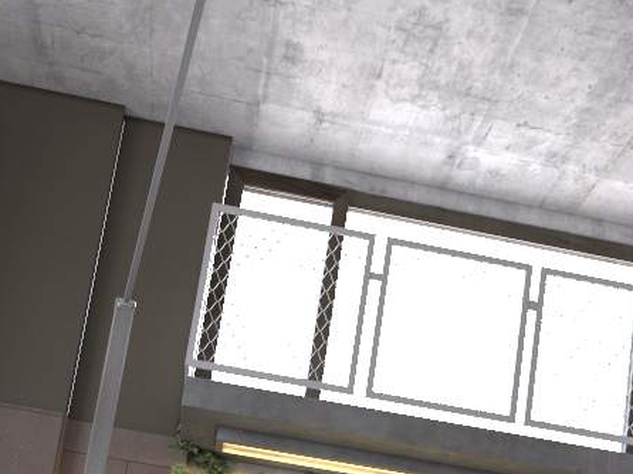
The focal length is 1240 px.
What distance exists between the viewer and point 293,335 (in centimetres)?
785

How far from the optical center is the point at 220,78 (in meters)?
7.60

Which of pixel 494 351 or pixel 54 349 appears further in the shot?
pixel 494 351

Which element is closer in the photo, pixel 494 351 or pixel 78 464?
pixel 78 464

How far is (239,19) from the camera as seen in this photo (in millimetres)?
7049

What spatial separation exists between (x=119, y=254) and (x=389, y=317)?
1.71 metres

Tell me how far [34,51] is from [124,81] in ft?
1.72

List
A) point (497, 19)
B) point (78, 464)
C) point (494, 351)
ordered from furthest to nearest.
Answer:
point (494, 351)
point (78, 464)
point (497, 19)

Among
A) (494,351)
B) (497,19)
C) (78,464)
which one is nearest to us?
(497,19)

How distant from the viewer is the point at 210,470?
738 centimetres

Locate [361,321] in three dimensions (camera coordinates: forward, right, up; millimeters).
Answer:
(6836, 242, -454)

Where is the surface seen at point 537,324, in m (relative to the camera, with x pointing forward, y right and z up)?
(6.95, 1.23, -0.47)

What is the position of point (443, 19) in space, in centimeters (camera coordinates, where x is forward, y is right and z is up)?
(675, 65, 108)

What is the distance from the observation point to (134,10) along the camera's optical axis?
281 inches

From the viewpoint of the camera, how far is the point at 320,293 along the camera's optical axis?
7984 mm

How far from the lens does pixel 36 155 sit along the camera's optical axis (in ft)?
25.7

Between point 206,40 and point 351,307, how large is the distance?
1.82 metres

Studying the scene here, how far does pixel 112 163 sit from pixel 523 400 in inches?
115

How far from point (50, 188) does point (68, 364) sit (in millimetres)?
1101

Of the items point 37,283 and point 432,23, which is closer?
point 432,23

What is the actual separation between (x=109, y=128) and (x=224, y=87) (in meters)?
0.81

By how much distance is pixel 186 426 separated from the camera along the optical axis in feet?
22.7

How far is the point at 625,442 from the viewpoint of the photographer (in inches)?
265
